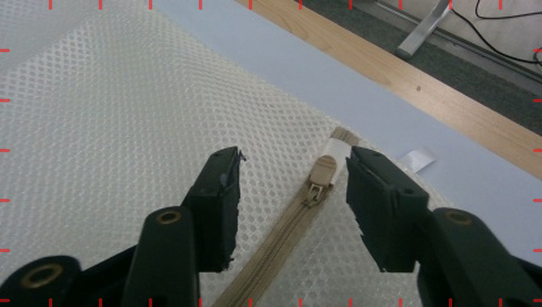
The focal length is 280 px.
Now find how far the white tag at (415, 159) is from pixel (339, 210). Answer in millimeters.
The 3D distance between pixel (339, 210) and the white tag at (415, 159) comes to 64 mm.
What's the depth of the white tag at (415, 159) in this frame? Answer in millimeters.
Seen from the camera, the white tag at (415, 159) lies at a depth of 155 mm.
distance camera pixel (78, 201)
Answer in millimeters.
Relative to the camera, pixel (78, 201) sits at a depth of 121 mm.
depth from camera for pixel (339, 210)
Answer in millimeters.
Pixel (339, 210) sits 122 mm from the camera.
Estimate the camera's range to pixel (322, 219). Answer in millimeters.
The depth at pixel (322, 219) is 124 mm.
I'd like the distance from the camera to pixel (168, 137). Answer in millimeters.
From the viewpoint of this photo, pixel (168, 137) is 140 mm away.
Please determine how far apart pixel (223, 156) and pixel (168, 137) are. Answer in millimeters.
The real-world distance between pixel (223, 156) and pixel (168, 137) is approximately 62 mm.
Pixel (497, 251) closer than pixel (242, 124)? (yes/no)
Yes
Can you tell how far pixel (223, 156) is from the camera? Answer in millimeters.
The distance between the camera and pixel (223, 156) comes out to 91 mm.
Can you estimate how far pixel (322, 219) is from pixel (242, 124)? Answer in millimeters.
The estimated distance from pixel (322, 219) to pixel (242, 124) is 63 mm.
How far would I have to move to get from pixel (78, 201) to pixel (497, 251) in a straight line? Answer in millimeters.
The distance separating pixel (78, 201) and pixel (497, 251) is roughly 146 mm.
